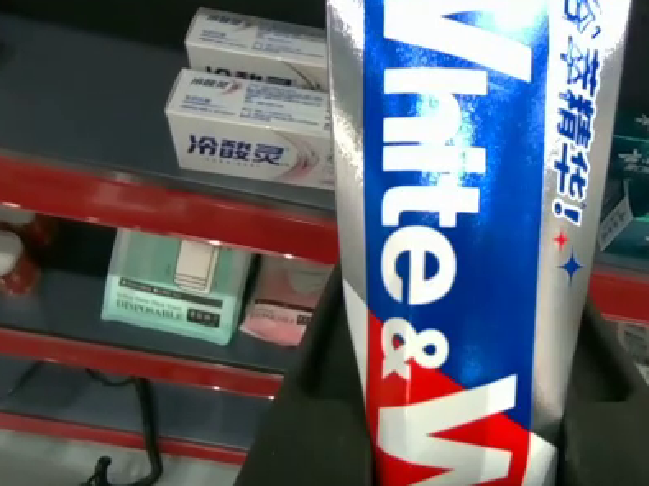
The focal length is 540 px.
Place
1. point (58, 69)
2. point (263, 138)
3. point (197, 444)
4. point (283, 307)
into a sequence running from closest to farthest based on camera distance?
point (263, 138) < point (58, 69) < point (283, 307) < point (197, 444)

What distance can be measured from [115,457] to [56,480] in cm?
11.2

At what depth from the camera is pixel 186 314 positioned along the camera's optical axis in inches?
30.23

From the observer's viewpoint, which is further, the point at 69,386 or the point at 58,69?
the point at 69,386

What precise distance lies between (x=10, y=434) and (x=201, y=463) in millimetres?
383

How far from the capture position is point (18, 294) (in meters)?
0.807

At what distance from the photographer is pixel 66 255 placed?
0.838 metres

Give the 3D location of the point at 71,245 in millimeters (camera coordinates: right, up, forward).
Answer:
(-368, -6, 845)

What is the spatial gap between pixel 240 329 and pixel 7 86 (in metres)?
0.433

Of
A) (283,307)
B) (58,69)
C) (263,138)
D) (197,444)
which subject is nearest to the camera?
(263,138)

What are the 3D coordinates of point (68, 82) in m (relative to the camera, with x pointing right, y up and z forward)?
(-0.198, 0.125, 0.454)

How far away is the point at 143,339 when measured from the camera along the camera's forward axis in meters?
0.783

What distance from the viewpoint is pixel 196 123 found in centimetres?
37.1

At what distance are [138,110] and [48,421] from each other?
874mm

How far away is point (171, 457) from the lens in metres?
1.153

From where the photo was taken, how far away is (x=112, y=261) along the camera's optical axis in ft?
2.542

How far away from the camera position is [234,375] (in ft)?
2.546

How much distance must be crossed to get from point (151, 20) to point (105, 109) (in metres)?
0.117

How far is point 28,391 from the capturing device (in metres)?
1.112

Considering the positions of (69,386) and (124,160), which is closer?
(124,160)

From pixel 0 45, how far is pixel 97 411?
81.0 cm

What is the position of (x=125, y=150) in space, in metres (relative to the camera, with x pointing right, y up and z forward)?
(-0.143, 0.067, 0.416)
